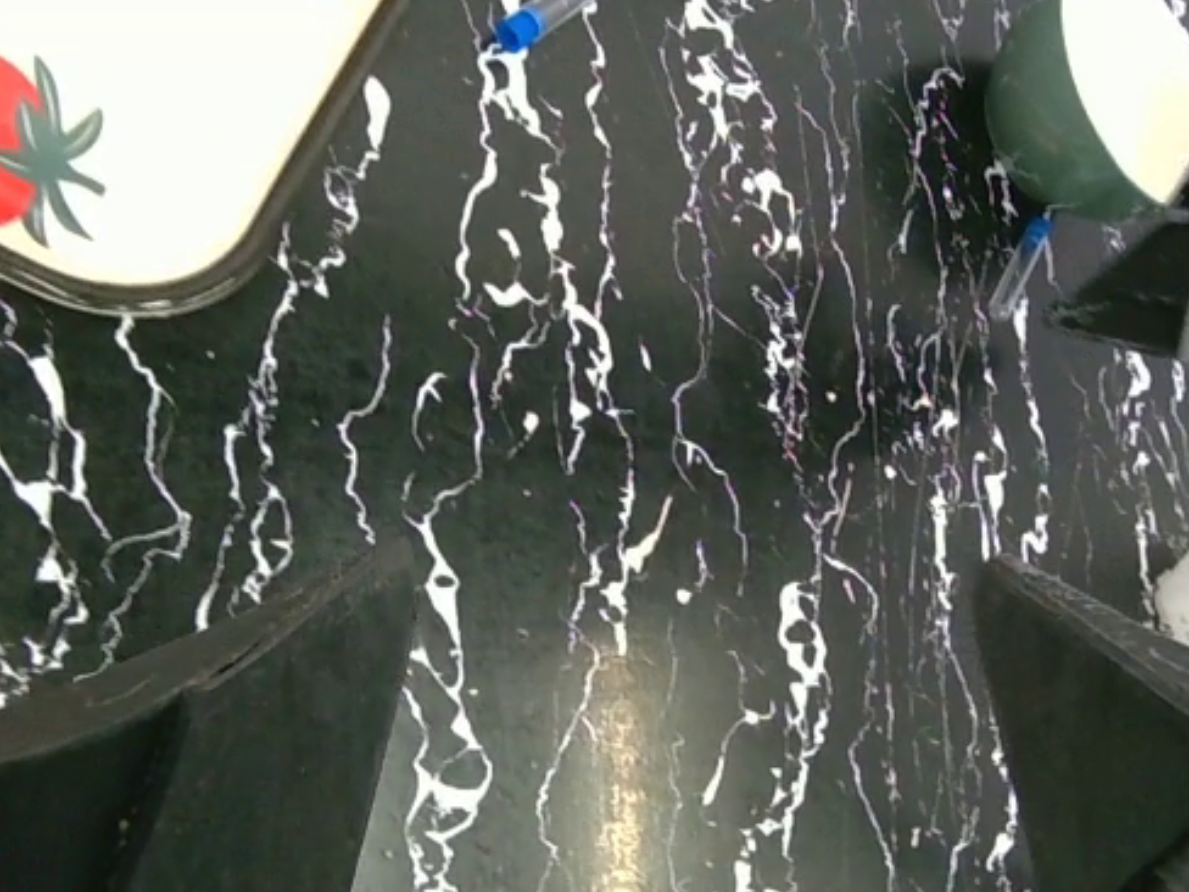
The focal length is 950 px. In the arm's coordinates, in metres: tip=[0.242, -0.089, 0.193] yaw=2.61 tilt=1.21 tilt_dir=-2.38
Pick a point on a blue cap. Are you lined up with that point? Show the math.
Blue cap: at (520, 32)
Where the gripper would land if lowered vertically: (345, 624)
Gap right in the picture ≈ 0.038 m
Gap up in the picture ≈ 0.227 m
Picture right, in the arm's axes = (cos(yaw), sin(yaw)) = (cos(2.61), sin(2.61)) = (-0.862, 0.507)
Picture up, in the arm's axes = (-sin(yaw), cos(yaw)) = (-0.507, -0.862)
Move = gap right · picture right + gap up · picture up = 0.038 · (-0.862, 0.507) + 0.227 · (-0.507, -0.862) = (-0.148, -0.176) m
Target = tip + move = (0.242, -0.089) + (-0.148, -0.176) = (0.094, -0.265) m
Length of the move = √((-0.148)² + (-0.176)²) = 0.230 m
Lined up (within 0.02 m)? 0.230 ≥ 0.02, so no
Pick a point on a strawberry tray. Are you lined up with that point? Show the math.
Strawberry tray: at (152, 45)
Where the gripper would land if lowered vertically: (345, 624)
Gap right in the picture ≈ -0.079 m
Gap up in the picture ≈ 0.168 m
Picture right, in the arm's axes = (cos(yaw), sin(yaw)) = (cos(2.61), sin(2.61)) = (-0.862, 0.507)
Picture up, in the arm's axes = (-sin(yaw), cos(yaw)) = (-0.507, -0.862)
Move = gap right · picture right + gap up · picture up = -0.079 · (-0.862, 0.507) + 0.168 · (-0.507, -0.862) = (-0.017, -0.185) m
Target = tip + move = (0.242, -0.089) + (-0.017, -0.185) = (0.225, -0.274) m
Length of the move = √((-0.017)² + (-0.185)²) = 0.186 m
Lined up (within 0.02 m)? 0.186 ≥ 0.02, so no
